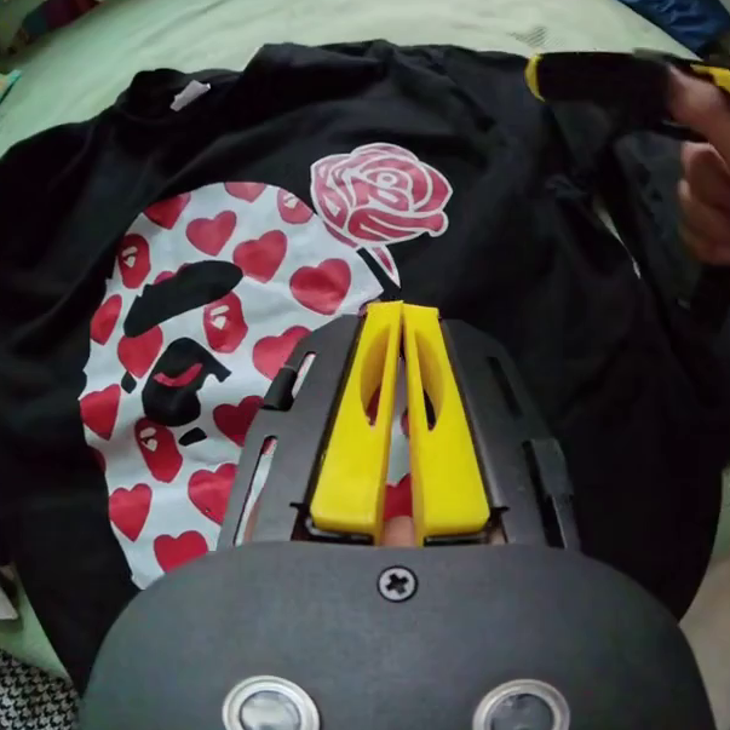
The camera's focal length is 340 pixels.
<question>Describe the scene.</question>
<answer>A black shirt printed with a heart-patterned face and a pink rose is spread on a pale green surface. A gripper with yellow fingers reaches over it from the bottom of the view. At the upper right, a hand is next to another black and yellow device.</answer>
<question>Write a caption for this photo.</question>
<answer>A yellow-fingered gripper hovers over a black graphic shirt laid on a pale green surface.</answer>
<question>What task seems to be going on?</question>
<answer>Handling or folding a shirt</answer>
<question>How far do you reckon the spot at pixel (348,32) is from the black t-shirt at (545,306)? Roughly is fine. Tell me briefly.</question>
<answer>Between the spot at pixel (348,32) and the black t-shirt at (545,306), the distance is 39 cm.</answer>
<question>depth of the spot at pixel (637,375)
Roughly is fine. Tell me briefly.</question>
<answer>Measured from the camera, the spot at pixel (637,375) is 17 cm away.</answer>
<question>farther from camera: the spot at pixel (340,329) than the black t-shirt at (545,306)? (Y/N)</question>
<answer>N</answer>
